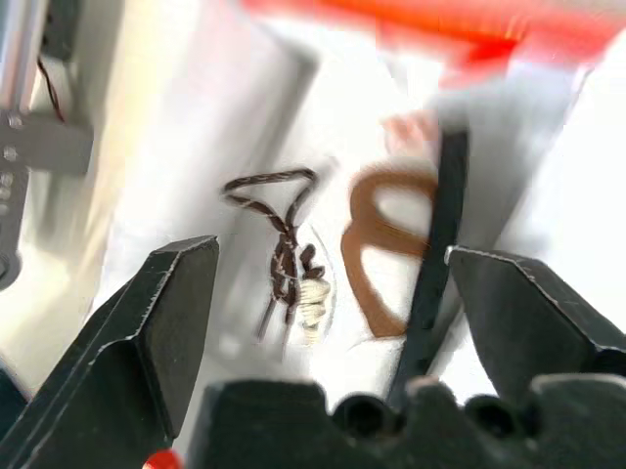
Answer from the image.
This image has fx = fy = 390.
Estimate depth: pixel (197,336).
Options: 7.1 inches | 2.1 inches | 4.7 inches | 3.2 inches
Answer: 3.2 inches
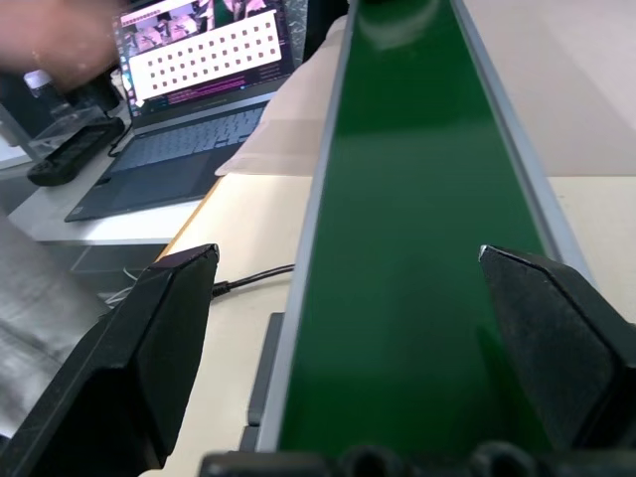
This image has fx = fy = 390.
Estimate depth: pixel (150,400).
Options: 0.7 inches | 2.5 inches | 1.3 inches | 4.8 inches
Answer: 2.5 inches
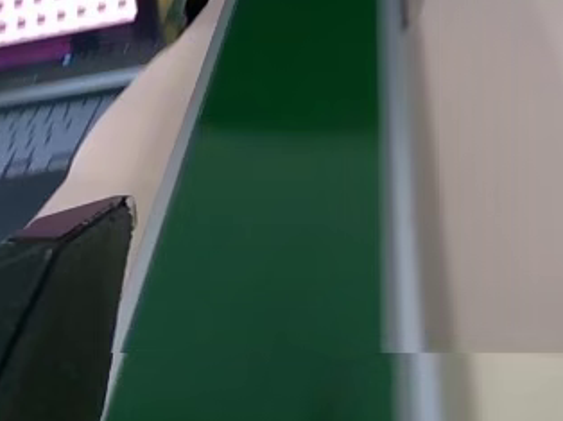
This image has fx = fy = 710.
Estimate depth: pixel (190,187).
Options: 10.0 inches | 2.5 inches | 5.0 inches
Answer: 10.0 inches
